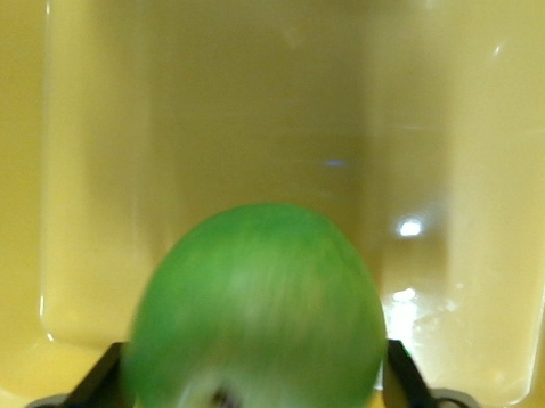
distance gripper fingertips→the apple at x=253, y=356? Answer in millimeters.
Something like 65 mm.
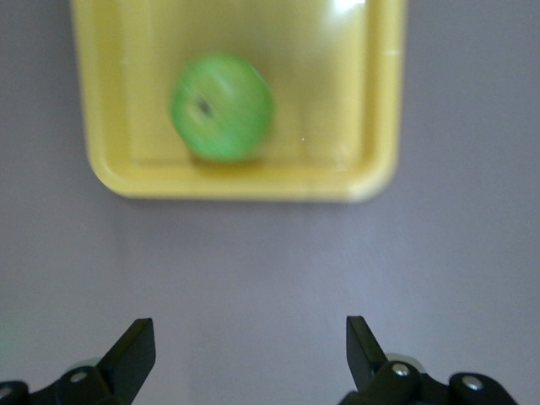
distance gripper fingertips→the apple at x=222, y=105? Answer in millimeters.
Something like 140 mm.
